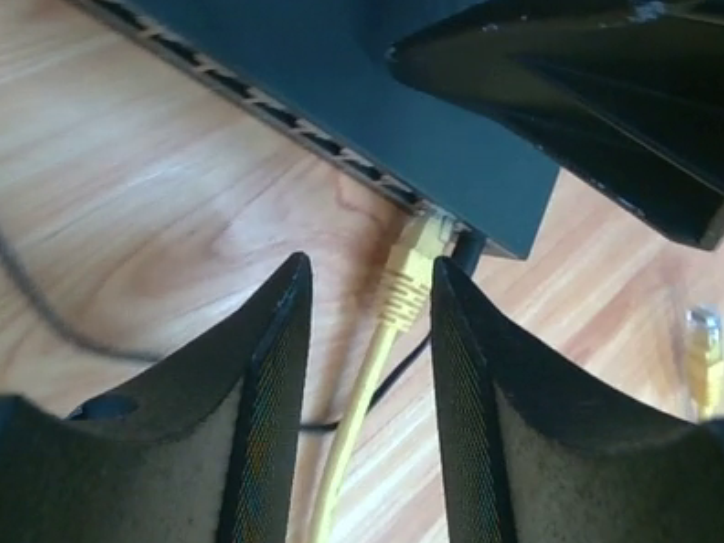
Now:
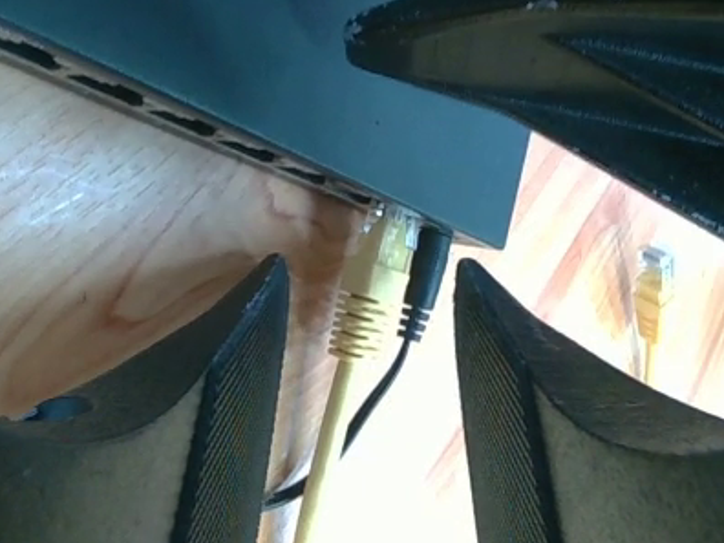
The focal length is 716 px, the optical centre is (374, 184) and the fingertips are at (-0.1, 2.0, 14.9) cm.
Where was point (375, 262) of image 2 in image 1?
[413, 248]
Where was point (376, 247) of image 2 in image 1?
[416, 237]
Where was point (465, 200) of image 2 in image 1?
[495, 211]
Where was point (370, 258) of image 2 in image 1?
[409, 244]
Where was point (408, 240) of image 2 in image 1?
[443, 235]
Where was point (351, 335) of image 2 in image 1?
[389, 303]
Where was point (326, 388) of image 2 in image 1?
[365, 346]
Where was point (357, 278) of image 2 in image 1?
[398, 259]
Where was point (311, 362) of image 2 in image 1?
[360, 328]
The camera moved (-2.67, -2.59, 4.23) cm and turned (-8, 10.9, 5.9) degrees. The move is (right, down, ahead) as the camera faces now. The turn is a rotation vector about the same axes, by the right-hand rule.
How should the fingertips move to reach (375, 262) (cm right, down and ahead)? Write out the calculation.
Match in image 1: (413, 248)
Lens distortion: small
Corrected for the turn = (413, 248) rotated by (8, -10.9, -5.9) degrees = (277, 151)
Parallax in y = 151 − 262 = -111 px
Pixels from centre = 151 − 184 = -33 px
Depth = (focal length × move down − pixels from centre × move ahead) ÷ parallax = (716 × (-2.59) − (-33) × 4.23) ÷ (-111) = (-1854.44 − (-139.59)) ÷ (-111) = -1714.85 ÷ (-111) = 15.4 cm
Right of the camera = (x − centre x) × depth ÷ focal length = (375 − 374) × 15.4 ÷ 716 = 0.0 cm
Down from the camera = (y − centre y) × depth ÷ focal length = (262 − 184) × 15.4 ÷ 716 = 1.7 cm
From the fingertips = (right, down, depth) − fingertips = (0.0, 1.7, 15.4) − (-0.1, 2.0, 14.9) = (0.1, -0.3, 0.5) cm
Would closing now pinch that exact spot? maybe
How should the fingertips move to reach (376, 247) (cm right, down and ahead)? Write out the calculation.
Match in image 1: (416, 237)
Lens distortion: small
Corrected for the turn = (416, 237) rotated by (8, -10.9, -5.9) degrees = (279, 139)
Parallax in y = 139 − 247 = -108 px
Pixels from centre = 139 − 184 = -45 px
Depth = (focal length × move down − pixels from centre × move ahead) ÷ parallax = (716 × (-2.59) − (-45) × 4.23) ÷ (-108) = (-1854.44 − (-190.35)) ÷ (-108) = -1664.09 ÷ (-108) = 15.4 cm
Right of the camera = (x − centre x) × depth ÷ focal length = (376 − 374) × 15.4 ÷ 716 = 0.0 cm
Down from the camera = (y − centre y) × depth ÷ focal length = (247 − 184) × 15.4 ÷ 716 = 1.4 cm
From the fingertips = (right, down, depth) − fingertips = (0.0, 1.4, 15.4) − (-0.1, 2.0, 14.9) = (0.1, -0.6, 0.5) cm
Would closing now pinch that exact spot? maybe
